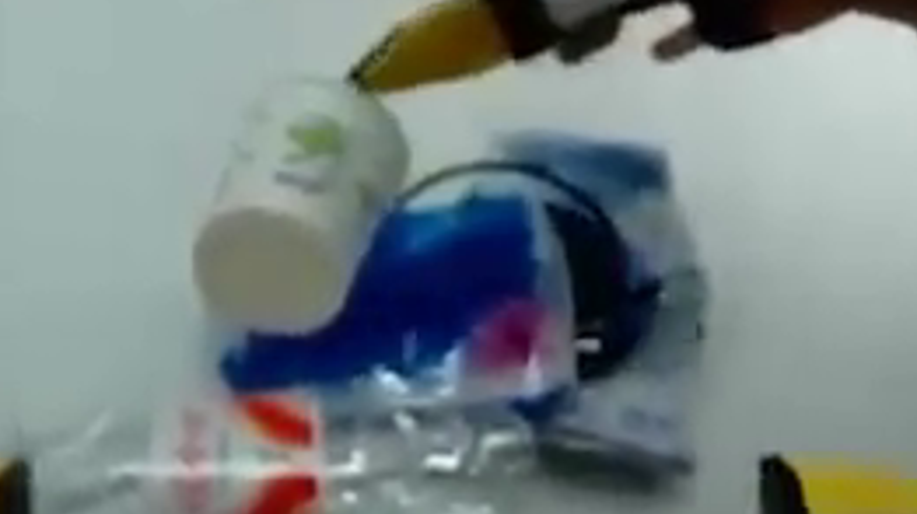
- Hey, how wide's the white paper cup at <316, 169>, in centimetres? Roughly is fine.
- Maybe 5 cm.
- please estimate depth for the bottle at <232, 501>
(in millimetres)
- Around 178 mm.
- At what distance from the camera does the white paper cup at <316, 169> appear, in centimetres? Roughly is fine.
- Approximately 24 cm.
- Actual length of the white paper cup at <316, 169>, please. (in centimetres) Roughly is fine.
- Estimated 10 cm.
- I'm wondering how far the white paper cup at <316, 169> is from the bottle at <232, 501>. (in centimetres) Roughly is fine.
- Roughly 11 cm.
